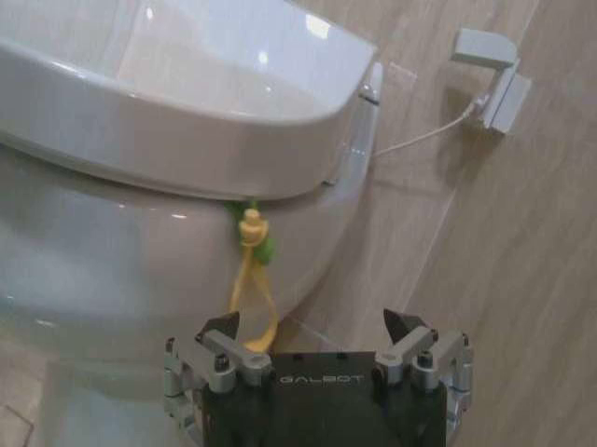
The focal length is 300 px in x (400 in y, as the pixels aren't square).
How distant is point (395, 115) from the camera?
2.594 feet

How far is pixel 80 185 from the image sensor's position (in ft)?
0.65

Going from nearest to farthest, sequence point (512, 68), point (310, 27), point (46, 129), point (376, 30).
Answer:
point (46, 129), point (310, 27), point (512, 68), point (376, 30)

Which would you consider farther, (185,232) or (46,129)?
(185,232)

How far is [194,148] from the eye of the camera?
19.6 cm

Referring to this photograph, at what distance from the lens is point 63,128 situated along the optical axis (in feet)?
0.55

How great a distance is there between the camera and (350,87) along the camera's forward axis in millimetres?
375

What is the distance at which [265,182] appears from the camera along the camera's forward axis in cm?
24.5

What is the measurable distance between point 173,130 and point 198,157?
20 mm

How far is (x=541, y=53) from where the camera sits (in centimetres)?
56.8

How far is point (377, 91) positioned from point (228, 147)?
48.6 centimetres

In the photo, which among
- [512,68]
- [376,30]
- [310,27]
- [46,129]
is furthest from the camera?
[376,30]

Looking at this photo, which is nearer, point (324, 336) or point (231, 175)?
point (231, 175)

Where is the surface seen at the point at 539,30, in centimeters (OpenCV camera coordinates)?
(48.5, -30.2, 61.5)

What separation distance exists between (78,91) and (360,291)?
76.0 centimetres

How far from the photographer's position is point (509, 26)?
2.306ft

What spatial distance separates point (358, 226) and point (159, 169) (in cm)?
68.3

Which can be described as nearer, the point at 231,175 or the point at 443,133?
the point at 231,175

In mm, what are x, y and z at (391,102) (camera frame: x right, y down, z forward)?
(233, -244, 787)

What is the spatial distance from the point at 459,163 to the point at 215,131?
737 millimetres

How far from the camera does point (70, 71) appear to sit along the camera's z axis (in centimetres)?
15.9

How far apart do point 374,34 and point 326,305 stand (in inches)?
21.84

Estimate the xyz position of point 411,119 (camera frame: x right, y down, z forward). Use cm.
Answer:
(28.5, -21.0, 78.4)
